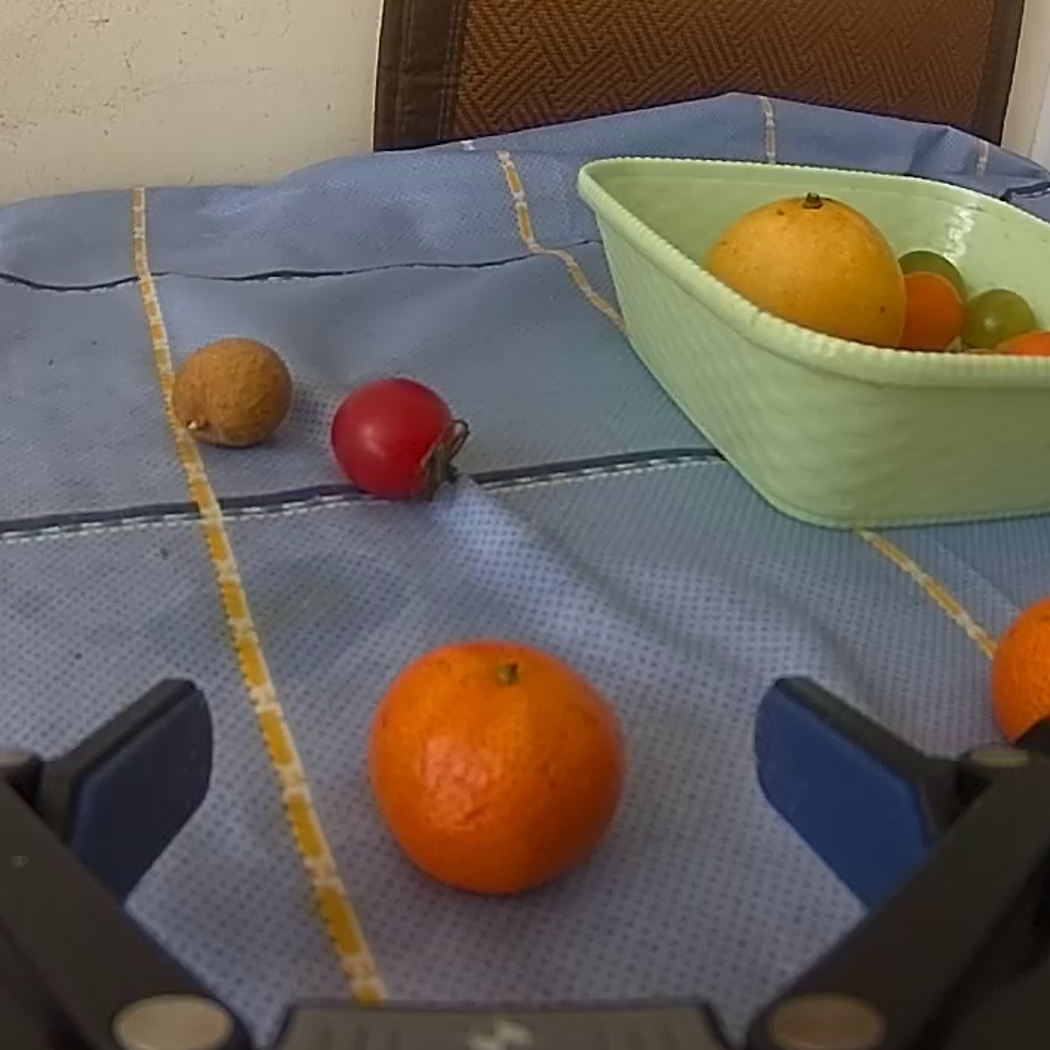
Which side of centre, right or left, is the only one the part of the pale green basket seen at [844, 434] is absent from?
Left
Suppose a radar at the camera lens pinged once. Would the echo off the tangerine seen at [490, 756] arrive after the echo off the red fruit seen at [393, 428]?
No
